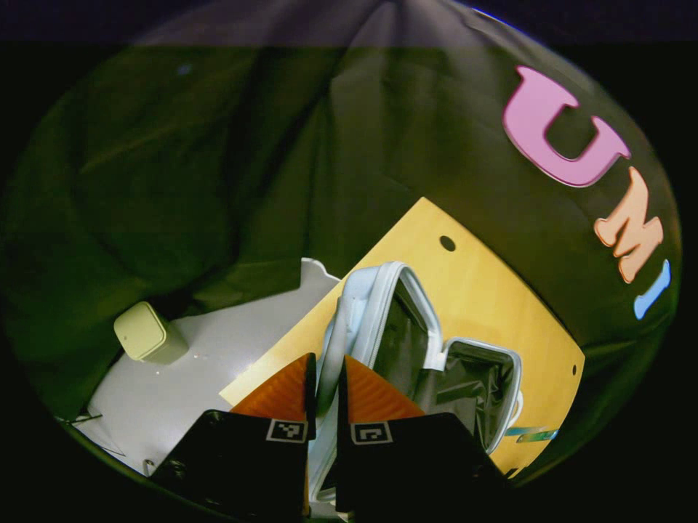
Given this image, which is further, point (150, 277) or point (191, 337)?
point (191, 337)

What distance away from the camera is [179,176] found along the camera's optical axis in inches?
14.17

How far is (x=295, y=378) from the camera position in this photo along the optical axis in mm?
102

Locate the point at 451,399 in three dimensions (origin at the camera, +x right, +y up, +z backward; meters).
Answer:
(0.190, -0.279, -0.320)

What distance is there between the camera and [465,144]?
0.469m

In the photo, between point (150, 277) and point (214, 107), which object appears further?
point (150, 277)

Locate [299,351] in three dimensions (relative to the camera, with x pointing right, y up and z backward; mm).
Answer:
(-74, -159, -328)

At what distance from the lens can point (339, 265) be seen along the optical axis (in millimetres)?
1174

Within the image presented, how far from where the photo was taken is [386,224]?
84.6 cm

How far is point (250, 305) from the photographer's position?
1.026 meters

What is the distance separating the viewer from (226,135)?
38.8cm

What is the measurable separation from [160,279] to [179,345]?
14.43 inches

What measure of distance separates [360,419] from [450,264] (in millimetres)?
540

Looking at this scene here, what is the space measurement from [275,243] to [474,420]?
92.8cm

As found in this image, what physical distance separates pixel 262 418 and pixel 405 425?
0.167 feet

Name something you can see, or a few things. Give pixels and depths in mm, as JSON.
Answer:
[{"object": "small pale-green lidded bin", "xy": [149, 334], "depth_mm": 546}, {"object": "grey floor", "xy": [209, 363], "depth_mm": 801}]

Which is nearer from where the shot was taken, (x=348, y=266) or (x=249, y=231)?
(x=249, y=231)

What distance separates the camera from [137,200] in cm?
30.4
